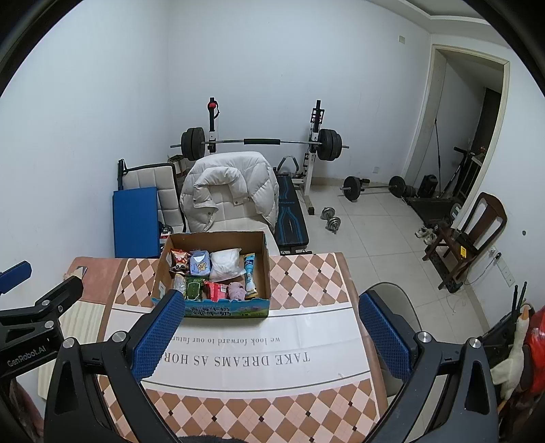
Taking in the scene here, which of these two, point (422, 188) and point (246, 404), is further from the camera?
point (422, 188)

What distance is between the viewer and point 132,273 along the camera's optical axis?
0.62 meters

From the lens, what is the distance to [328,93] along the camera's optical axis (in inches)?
66.10

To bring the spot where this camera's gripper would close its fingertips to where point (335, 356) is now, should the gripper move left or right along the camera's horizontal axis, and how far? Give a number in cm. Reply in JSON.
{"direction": "right", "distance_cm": 16.8}

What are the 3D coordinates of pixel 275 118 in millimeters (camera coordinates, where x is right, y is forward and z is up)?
(11, 1831, 1079)

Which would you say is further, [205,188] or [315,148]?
[315,148]

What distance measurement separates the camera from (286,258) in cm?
75.2

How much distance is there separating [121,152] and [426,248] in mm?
2656

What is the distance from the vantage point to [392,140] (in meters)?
2.04

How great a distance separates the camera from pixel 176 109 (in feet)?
5.32

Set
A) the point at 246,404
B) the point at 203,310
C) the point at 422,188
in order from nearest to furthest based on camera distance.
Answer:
1. the point at 246,404
2. the point at 203,310
3. the point at 422,188

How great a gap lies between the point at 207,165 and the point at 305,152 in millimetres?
1350

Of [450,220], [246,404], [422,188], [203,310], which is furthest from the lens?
[422,188]

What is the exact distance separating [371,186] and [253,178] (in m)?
1.92

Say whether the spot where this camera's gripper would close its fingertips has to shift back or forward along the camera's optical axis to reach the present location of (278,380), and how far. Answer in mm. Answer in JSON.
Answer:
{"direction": "forward", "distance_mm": 309}

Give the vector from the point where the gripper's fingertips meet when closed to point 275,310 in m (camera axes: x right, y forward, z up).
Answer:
(0.003, 0.467, -0.201)

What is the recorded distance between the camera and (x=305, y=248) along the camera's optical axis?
166.7cm

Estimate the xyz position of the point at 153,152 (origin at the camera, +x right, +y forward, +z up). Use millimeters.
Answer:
(-983, 1422, 631)

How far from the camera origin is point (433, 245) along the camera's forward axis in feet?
5.13

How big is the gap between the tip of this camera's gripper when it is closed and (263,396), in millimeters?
465

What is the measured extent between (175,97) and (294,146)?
131.8 cm

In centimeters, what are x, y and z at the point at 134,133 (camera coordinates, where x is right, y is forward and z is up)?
(-94.3, 107.2, 65.4)

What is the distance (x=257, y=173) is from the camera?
115.3cm

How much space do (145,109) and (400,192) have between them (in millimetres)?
2849

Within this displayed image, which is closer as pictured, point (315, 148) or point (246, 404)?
point (246, 404)

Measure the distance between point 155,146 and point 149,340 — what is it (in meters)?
1.83

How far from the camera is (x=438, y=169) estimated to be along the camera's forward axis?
2.22m
